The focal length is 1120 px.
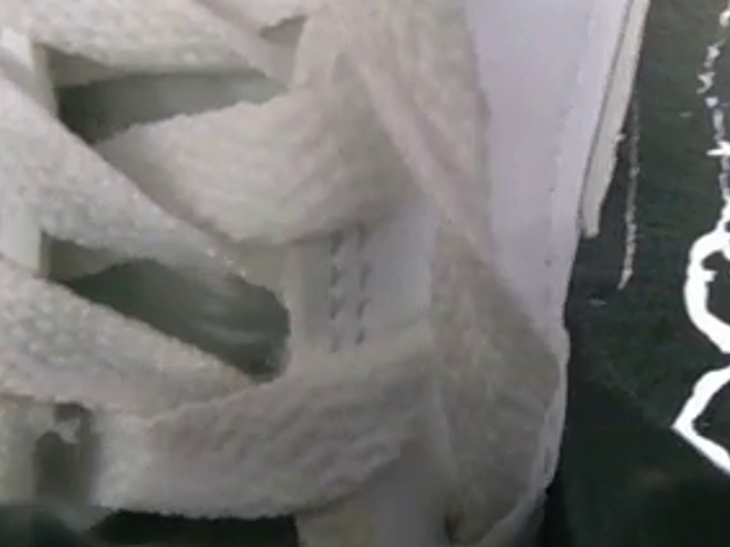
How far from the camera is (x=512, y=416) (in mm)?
87

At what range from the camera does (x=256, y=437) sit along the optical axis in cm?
8.3

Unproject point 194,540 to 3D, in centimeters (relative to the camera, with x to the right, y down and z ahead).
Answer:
(-1.0, 1.7, 7.4)

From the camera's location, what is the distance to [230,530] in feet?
0.250

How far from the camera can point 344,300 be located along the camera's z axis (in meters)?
0.082

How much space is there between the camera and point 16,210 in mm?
87

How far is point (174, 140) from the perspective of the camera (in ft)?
0.275

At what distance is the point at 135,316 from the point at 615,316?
12.5cm

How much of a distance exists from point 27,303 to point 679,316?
13.5 centimetres

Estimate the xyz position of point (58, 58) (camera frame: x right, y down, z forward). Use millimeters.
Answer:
(-22, -16, 86)

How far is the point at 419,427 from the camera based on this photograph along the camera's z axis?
85 mm

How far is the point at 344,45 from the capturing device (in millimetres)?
79

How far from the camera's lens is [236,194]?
0.081 m

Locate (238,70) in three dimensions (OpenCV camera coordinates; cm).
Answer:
(-0.9, -1.5, 8.4)
